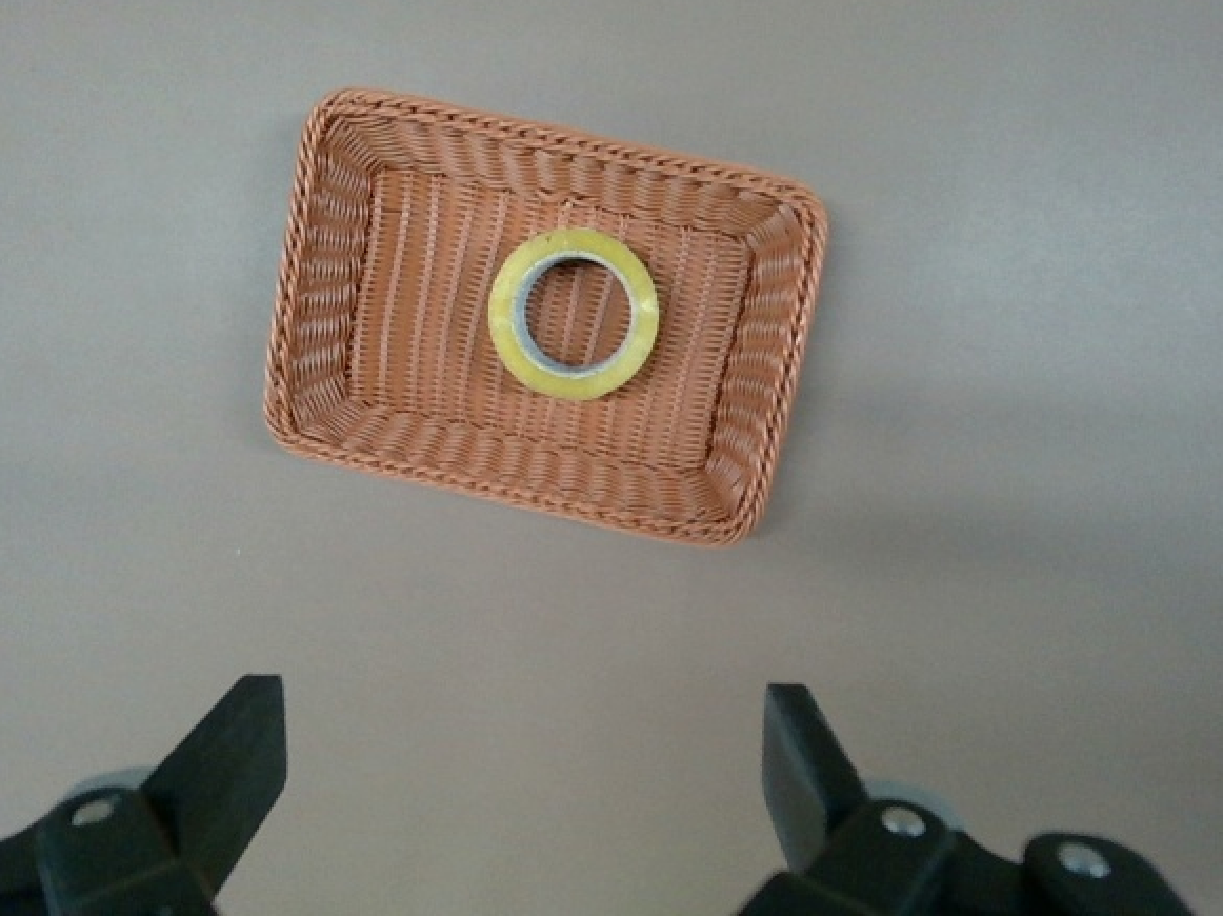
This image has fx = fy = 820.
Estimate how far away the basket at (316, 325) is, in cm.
54.0
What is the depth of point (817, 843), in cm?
11.5
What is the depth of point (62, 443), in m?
0.623
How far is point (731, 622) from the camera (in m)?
0.611
